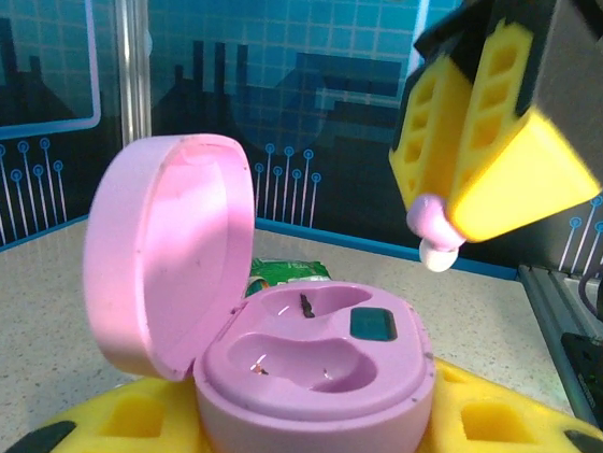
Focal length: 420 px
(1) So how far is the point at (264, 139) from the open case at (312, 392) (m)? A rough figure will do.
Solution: I'd say 0.73 m.
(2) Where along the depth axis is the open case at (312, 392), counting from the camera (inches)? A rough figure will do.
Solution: That's 2 in.
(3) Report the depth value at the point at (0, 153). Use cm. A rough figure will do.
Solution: Maybe 59 cm.
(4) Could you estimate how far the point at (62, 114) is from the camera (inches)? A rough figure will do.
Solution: About 27 in.
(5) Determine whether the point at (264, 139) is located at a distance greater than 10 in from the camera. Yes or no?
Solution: yes
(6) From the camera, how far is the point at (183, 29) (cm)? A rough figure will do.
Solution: Approximately 74 cm.
